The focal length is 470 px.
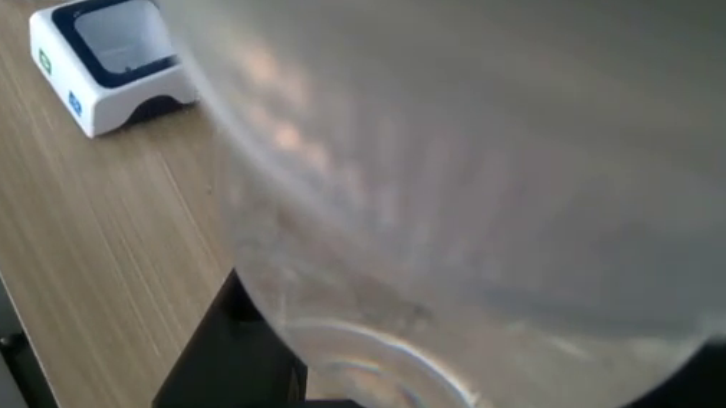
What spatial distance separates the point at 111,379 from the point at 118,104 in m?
0.217

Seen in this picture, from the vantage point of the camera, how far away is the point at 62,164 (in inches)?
15.66

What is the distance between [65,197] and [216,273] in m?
0.133

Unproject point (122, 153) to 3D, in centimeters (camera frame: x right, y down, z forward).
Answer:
(-21.1, -4.5, 42.3)

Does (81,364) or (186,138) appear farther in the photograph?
(186,138)

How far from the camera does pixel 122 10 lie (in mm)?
410

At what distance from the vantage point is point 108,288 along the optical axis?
0.373 meters

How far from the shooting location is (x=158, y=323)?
37.7cm

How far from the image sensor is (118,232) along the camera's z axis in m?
0.393

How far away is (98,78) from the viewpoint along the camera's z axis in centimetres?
38.2

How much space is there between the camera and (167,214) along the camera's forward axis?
416 mm

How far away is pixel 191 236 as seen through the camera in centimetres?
41.7

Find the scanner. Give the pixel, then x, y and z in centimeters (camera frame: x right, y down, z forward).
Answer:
(112, 59), at (-20.4, -11.8, 39.2)

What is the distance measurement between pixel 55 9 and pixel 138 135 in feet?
0.382

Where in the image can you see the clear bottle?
(506,158)

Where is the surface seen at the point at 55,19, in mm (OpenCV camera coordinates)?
(-248, -150, 389)

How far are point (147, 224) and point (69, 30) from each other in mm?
169
